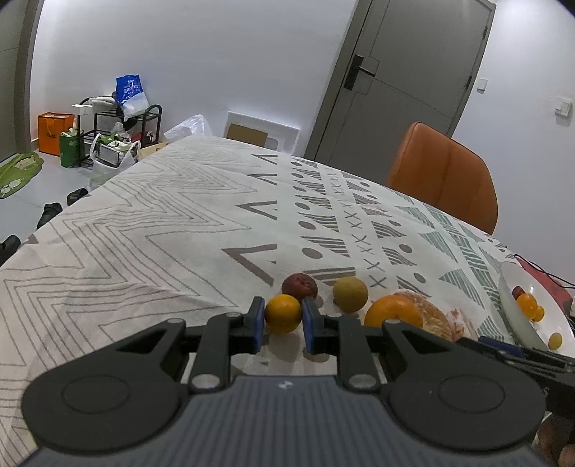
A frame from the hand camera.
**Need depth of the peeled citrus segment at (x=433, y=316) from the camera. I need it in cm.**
The depth is 19.3 centimetres.

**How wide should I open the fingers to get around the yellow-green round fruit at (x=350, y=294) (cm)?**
Probably around 2.6 centimetres.

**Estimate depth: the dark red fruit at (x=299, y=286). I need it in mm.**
The depth is 181 millimetres.

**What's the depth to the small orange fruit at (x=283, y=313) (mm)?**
Close to 134 millimetres.

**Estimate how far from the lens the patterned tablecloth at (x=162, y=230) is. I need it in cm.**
Roughly 20.5 centimetres from the viewpoint.

